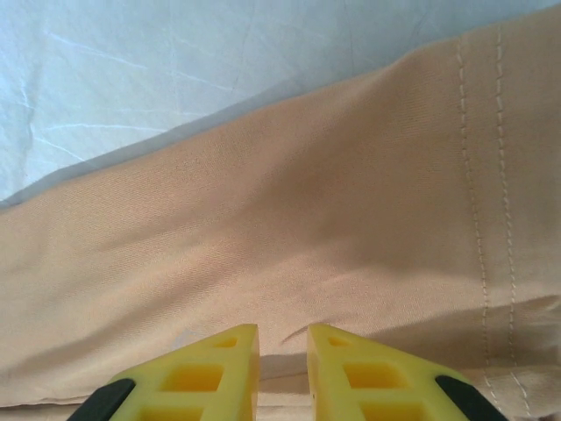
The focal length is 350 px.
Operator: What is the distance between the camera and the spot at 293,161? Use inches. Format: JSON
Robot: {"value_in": 4}
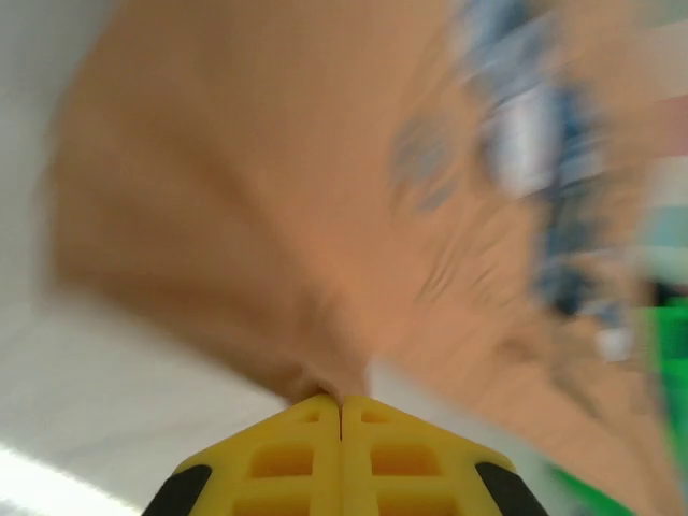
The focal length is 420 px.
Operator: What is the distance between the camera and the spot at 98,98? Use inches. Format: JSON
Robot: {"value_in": 8}
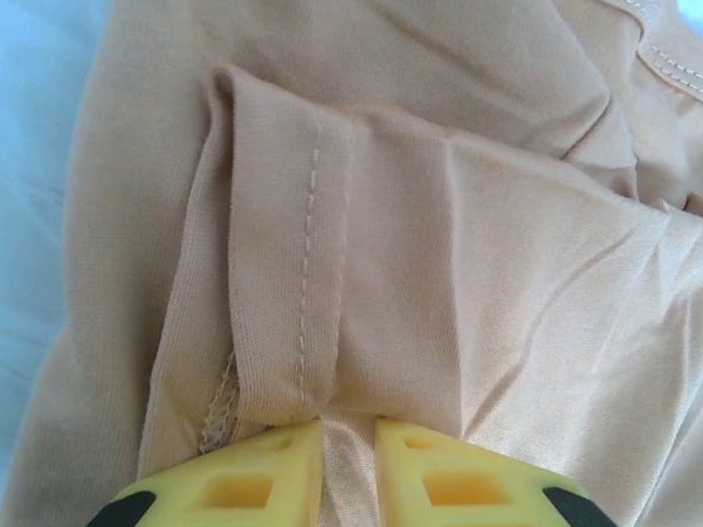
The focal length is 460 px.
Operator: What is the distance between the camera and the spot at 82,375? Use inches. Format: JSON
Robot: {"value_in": 3}
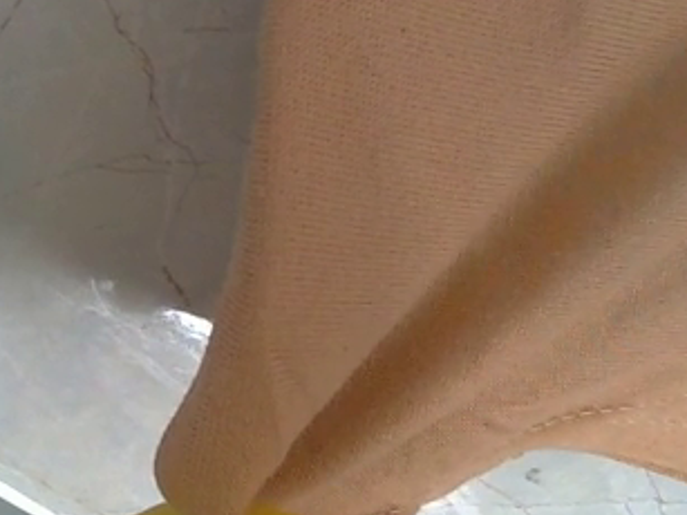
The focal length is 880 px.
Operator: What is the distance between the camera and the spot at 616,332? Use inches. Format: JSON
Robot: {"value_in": 5}
